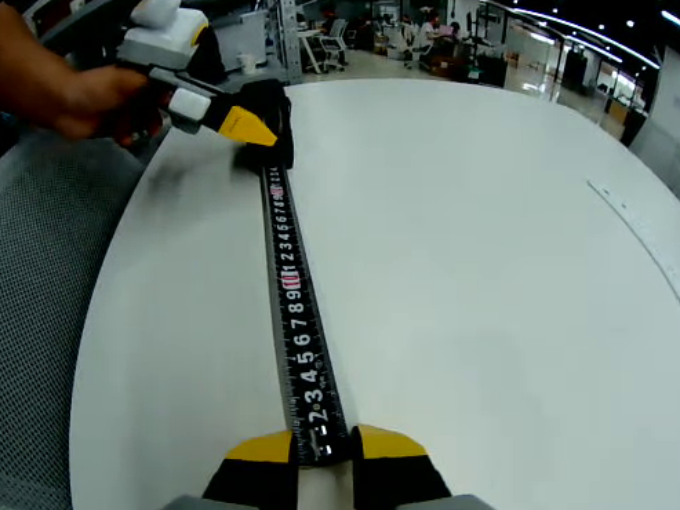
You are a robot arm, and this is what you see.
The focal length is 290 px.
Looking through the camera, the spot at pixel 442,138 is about 333 mm away.
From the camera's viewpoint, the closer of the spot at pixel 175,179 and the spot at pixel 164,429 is the spot at pixel 164,429.
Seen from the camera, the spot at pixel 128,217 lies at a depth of 252 mm.
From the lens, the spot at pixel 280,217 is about 212 mm away.
